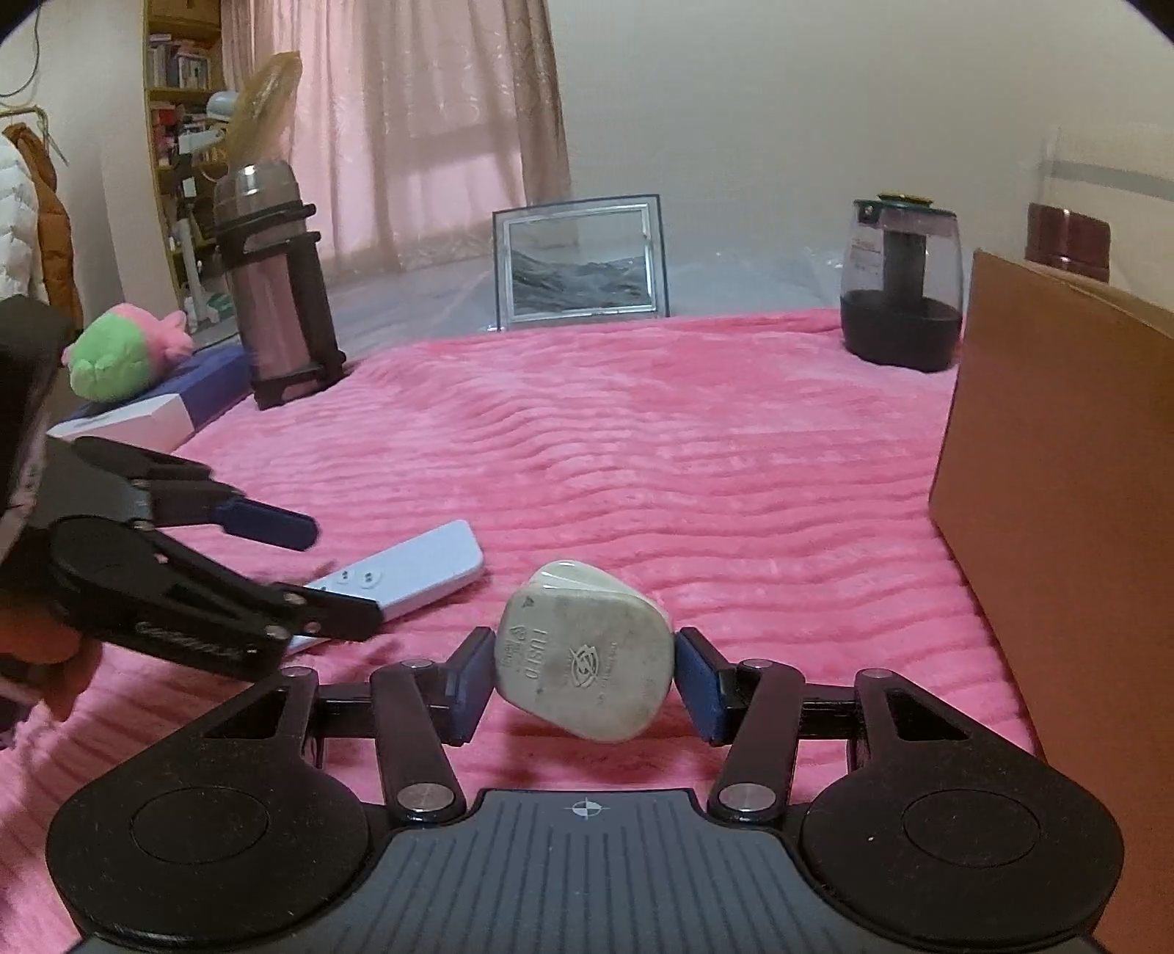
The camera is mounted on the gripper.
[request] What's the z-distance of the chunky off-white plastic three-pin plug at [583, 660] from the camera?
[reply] about 12.8 cm
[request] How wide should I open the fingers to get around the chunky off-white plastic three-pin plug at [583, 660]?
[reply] about 4.4 cm
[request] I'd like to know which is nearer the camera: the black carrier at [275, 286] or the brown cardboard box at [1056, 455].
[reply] the brown cardboard box
